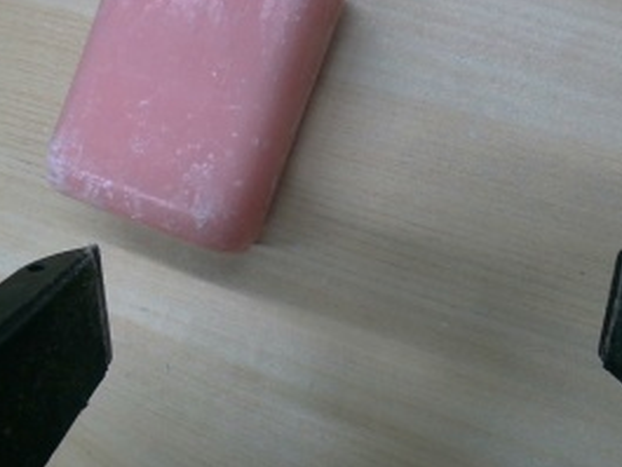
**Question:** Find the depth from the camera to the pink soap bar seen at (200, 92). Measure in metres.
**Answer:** 0.112

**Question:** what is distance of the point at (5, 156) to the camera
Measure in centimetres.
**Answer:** 15.5

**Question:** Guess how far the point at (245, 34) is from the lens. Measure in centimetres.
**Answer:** 11.1

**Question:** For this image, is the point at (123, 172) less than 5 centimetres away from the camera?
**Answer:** Nope

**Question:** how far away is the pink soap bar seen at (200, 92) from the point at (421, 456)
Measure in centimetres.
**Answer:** 10.4

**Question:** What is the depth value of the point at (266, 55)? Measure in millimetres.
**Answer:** 110

